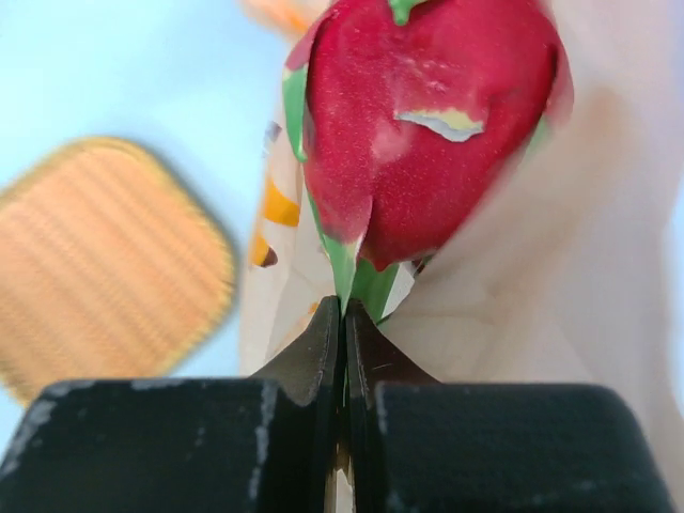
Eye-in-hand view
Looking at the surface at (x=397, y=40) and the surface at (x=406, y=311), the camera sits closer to the surface at (x=397, y=40).
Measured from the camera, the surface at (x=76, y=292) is 347mm away.
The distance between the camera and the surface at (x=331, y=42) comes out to 123mm.
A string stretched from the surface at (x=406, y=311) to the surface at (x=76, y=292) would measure 275mm.
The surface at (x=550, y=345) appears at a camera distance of 366mm.
